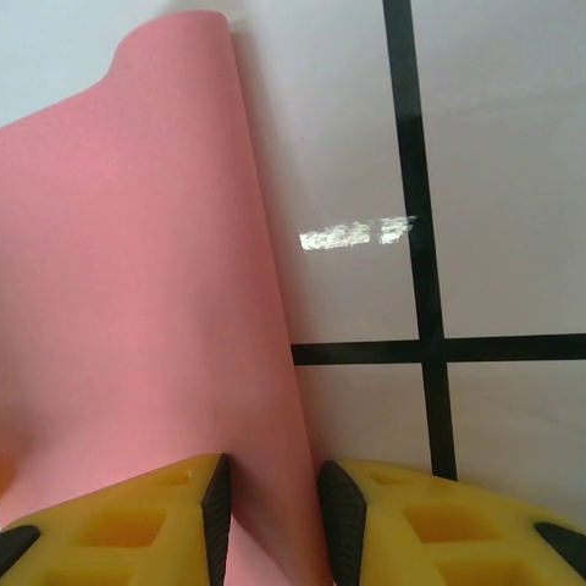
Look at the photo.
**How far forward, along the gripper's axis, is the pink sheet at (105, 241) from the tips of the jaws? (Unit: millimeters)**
23 millimeters

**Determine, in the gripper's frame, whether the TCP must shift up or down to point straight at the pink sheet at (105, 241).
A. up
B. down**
A

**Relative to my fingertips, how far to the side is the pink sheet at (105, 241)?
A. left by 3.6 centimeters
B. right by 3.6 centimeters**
A

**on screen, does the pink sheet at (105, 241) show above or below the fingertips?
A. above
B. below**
A

